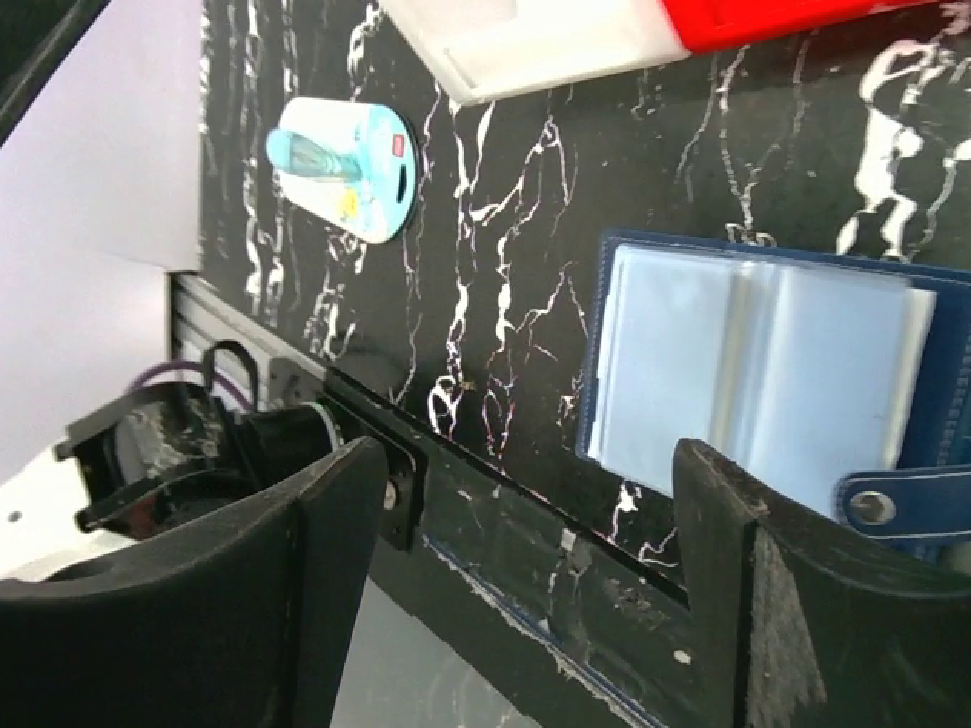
Prompt: From the jaws, how far left or right is the card holder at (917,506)? Use meters.
Response: 0.102 metres to the right

